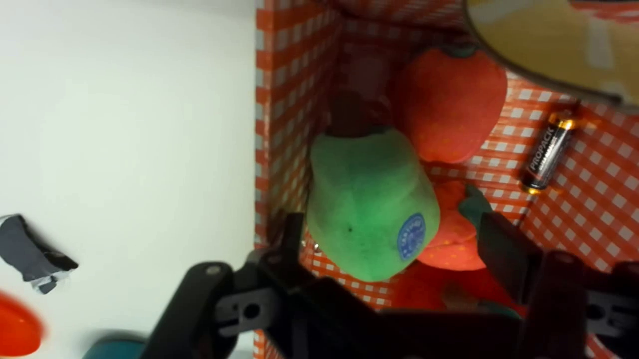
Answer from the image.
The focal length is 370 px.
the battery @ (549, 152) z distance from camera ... 20 centimeters
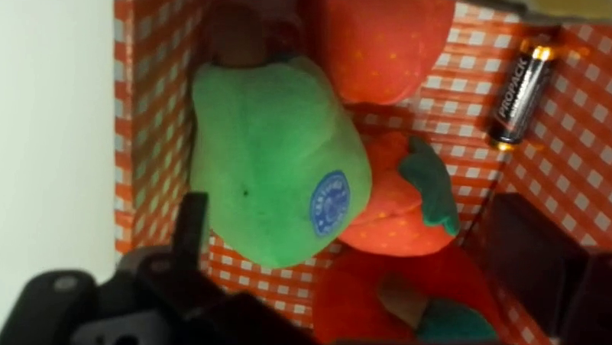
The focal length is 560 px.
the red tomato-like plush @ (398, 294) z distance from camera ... 23 centimeters
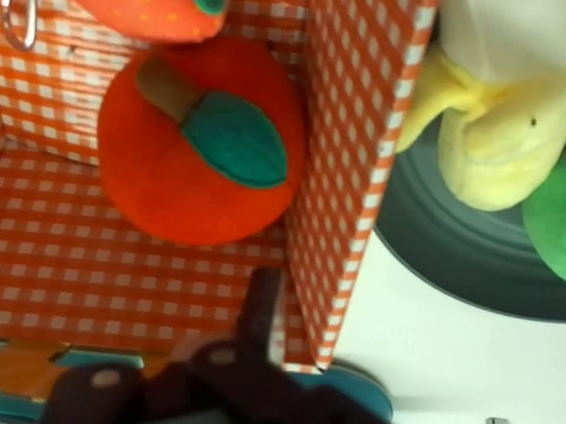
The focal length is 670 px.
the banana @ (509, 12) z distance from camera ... 21 centimeters
